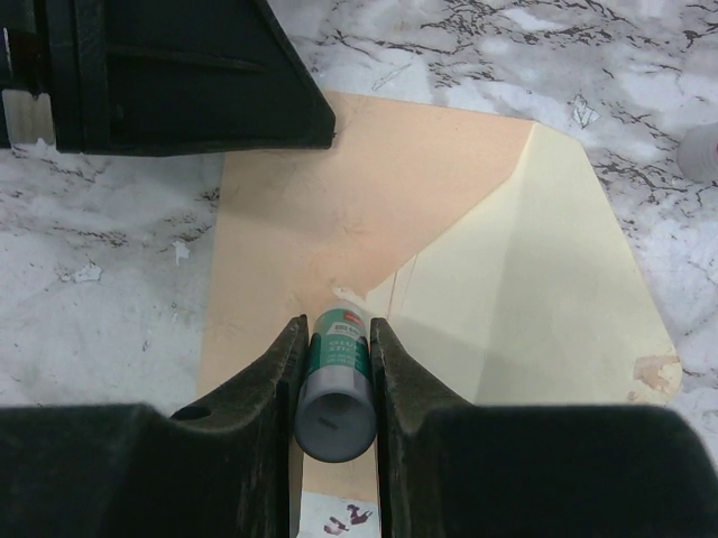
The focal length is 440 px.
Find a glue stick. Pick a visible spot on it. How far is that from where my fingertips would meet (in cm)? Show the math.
Where the fingertips would meet: at (345, 329), depth ≈ 14.9 cm
Glue stick: at (334, 420), depth ≈ 10.3 cm
Forward = object depth − fingertip depth = 10.3 − 14.9 = -4.6 cm
Right of the fingertips ≈ -0.1 cm
Down from the fingertips ≈ 1.5 cm
Total distance = √(forward² + right² + down²) = √((-4.6)² + (-0.1)² + 1.5²) = 4.8 cm
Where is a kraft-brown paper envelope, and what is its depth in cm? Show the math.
Position in the image: (375, 221)
Edge pixels: (215, 241), (631, 256)
Span in pixels = √((631 − 215)² + (256 − 241)²) = 416 px
Physical span ≈ 16.0 cm
Distance from the camera = focal length × physical span / span in pixels = 440 × 16.0 / 416 = 16.9 cm
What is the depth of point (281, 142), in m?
0.143
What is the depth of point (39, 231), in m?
0.180
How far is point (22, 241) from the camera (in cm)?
18.1
